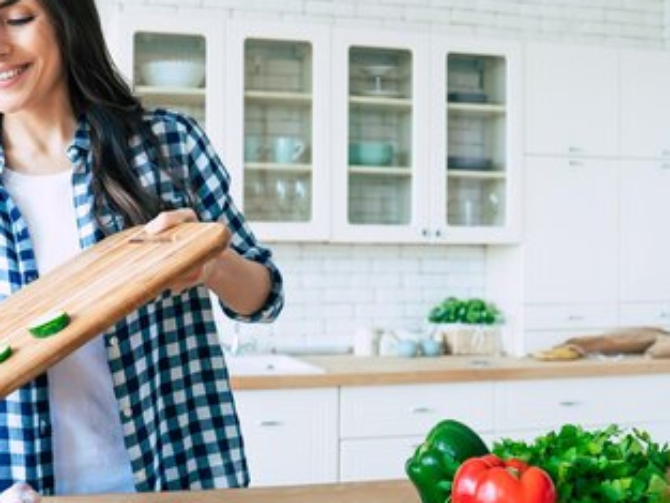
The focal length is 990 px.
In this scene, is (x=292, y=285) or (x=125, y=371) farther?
(x=292, y=285)

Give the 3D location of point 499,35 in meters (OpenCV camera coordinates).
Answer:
(0.79, -1.05, 4.95)

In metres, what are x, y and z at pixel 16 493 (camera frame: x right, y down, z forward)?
(-0.42, 0.32, 1.27)

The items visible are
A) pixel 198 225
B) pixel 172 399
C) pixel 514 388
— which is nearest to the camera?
pixel 198 225

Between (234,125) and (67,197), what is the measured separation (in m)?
2.33

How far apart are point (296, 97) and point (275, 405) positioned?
1.34 meters

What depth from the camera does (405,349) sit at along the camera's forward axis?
444cm

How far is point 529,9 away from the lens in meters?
5.01

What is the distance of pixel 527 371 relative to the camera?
4.15 meters

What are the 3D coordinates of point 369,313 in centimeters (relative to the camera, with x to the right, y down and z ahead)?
(16, 29, 470)

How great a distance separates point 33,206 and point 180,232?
49 cm

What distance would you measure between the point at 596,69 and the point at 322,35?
4.33 feet

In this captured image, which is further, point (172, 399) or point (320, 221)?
point (320, 221)

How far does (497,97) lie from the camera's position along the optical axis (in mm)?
4589

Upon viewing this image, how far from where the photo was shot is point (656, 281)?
4.85 meters

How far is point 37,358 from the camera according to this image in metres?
1.22

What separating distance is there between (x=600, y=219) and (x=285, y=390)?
71.9 inches

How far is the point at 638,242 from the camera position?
481 cm

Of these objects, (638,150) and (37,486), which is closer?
(37,486)

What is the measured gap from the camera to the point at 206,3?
444 cm

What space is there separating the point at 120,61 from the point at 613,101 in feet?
7.44

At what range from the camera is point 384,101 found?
439cm

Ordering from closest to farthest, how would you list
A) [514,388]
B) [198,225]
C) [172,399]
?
[198,225] < [172,399] < [514,388]
